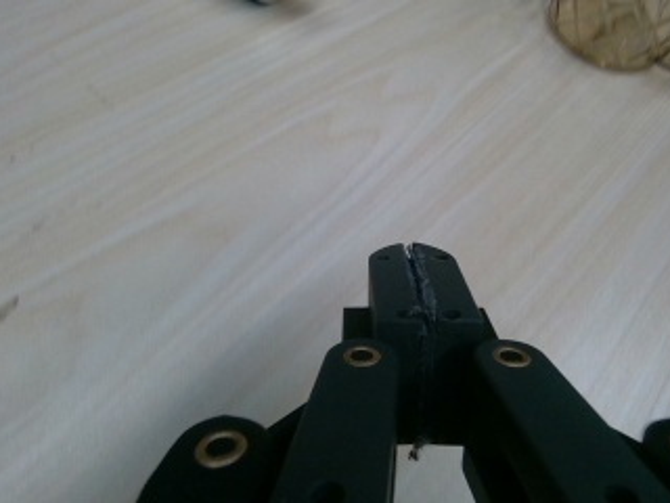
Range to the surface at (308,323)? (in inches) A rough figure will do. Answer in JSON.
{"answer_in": 6}
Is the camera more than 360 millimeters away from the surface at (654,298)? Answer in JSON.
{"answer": false}
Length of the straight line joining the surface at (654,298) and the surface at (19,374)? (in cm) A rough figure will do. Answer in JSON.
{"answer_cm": 23}
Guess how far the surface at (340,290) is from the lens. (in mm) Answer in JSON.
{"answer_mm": 167}
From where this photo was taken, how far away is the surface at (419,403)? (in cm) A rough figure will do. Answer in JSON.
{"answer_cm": 8}
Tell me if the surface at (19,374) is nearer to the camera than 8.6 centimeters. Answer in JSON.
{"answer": false}
